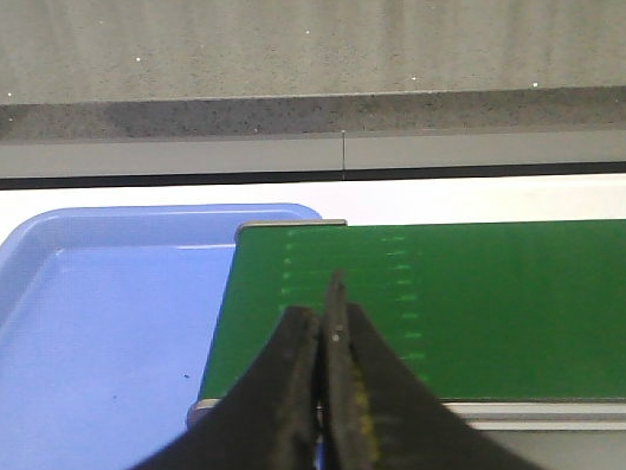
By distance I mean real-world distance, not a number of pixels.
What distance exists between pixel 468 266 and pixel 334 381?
30.6 centimetres

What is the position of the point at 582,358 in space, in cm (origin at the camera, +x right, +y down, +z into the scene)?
(14.1, 6.4, 30.9)

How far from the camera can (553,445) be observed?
345mm

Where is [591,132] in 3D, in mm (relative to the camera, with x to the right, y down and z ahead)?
(267, -99, 557)

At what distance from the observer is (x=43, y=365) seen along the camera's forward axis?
409 mm

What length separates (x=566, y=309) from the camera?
33.7 centimetres

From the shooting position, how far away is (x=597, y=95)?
0.532m

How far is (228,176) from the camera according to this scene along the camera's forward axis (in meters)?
0.604

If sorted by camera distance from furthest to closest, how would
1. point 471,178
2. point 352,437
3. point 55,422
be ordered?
point 471,178
point 55,422
point 352,437

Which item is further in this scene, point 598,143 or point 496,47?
point 496,47

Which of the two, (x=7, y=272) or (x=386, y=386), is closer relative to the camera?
(x=386, y=386)

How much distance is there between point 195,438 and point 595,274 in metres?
0.350

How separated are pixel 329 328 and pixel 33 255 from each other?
0.459m

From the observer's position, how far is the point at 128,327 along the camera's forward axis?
0.436 meters

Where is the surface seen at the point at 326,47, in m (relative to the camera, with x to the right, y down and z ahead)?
(0.014, -0.208, 0.641)

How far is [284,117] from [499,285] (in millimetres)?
285

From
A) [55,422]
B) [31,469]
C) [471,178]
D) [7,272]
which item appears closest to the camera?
[31,469]

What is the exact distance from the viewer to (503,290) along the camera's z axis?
0.353 meters

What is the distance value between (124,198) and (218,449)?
55.5 centimetres

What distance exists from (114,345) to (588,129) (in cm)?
46.2

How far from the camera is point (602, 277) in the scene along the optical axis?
358 millimetres

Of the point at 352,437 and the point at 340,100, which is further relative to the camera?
the point at 340,100

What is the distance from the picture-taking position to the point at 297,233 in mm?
409
